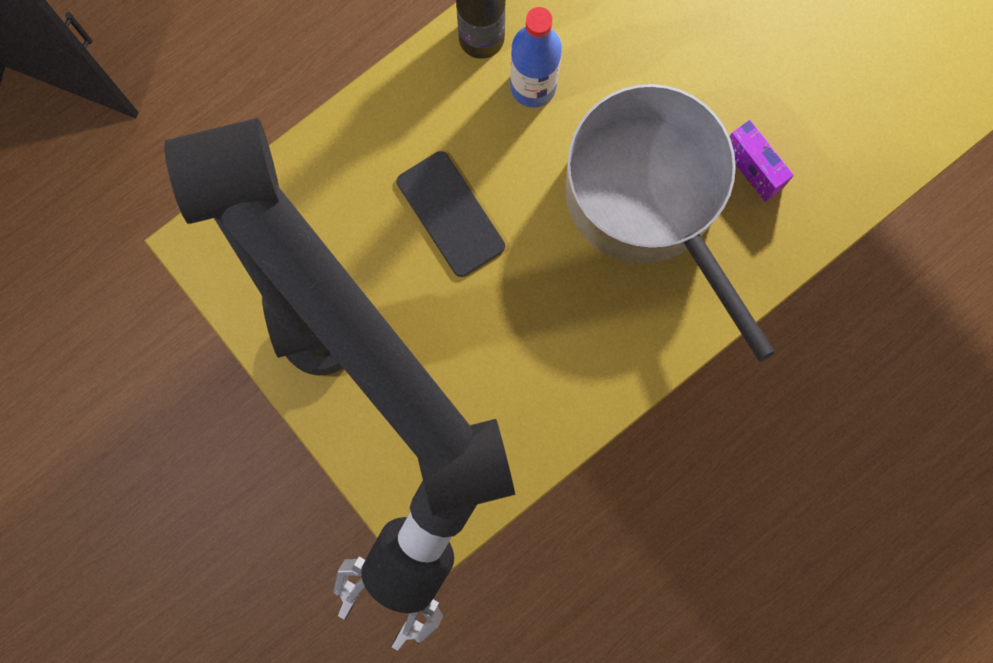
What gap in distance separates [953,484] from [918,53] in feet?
3.581

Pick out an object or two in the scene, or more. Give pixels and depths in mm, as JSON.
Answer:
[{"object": "phone", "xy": [451, 213], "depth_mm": 1772}, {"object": "bottle", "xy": [535, 60], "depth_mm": 1645}]

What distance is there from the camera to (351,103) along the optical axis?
5.911 ft

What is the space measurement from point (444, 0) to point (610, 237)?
125.5cm

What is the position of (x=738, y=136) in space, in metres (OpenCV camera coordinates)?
(0.298, -0.240, 1.725)

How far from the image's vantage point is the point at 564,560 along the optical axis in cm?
261.4

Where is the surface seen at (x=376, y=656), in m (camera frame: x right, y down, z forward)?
(-0.221, 0.599, 2.588)

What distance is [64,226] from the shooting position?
8.875ft

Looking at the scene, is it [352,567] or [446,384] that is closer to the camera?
[352,567]

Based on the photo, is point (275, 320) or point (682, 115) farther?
point (682, 115)

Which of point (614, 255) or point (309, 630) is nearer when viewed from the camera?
point (614, 255)

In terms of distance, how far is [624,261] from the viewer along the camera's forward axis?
5.807 ft

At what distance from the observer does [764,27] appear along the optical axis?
1.818 meters

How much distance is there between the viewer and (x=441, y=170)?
1.781 meters

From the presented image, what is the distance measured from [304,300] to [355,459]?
1.782 feet

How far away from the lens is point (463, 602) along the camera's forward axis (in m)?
2.603

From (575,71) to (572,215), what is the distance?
19.4cm

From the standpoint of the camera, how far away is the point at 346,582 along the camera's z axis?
1458 millimetres
